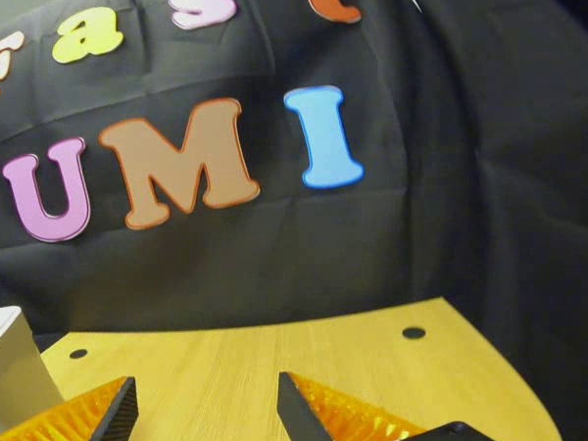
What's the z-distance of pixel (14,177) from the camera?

I'd estimate 25.7in.

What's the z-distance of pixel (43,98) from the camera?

I'd estimate 25.6in.

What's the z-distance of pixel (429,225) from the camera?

I'd estimate 34.1in.

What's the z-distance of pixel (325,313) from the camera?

I'd estimate 32.9in.

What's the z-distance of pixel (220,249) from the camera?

I'd estimate 30.4in.

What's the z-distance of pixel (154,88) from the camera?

I'd estimate 27.8in.

